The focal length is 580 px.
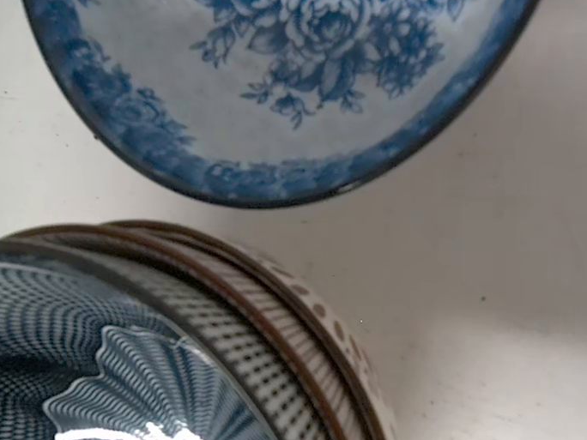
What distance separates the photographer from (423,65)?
13.2 centimetres

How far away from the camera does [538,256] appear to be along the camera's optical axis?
0.468ft

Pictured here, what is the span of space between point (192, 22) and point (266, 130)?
37 millimetres

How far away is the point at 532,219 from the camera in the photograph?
5.63 inches

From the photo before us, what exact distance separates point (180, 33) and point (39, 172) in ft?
0.279

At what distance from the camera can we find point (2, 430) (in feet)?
0.457

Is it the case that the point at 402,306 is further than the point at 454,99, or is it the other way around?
the point at 402,306

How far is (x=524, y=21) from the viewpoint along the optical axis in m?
0.091

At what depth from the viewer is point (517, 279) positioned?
14.5 cm

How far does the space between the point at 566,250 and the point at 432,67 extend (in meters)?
0.055

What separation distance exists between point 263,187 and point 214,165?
0.016 meters

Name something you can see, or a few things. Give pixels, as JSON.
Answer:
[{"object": "dotted bowl", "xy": [334, 329]}]

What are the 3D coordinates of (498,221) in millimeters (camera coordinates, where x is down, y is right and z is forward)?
(1, 54, 146)

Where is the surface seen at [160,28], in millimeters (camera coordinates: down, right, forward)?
(-44, -33, 151)

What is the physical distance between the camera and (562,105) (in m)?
0.139

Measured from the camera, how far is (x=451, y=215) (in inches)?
5.95

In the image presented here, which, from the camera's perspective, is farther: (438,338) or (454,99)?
(438,338)
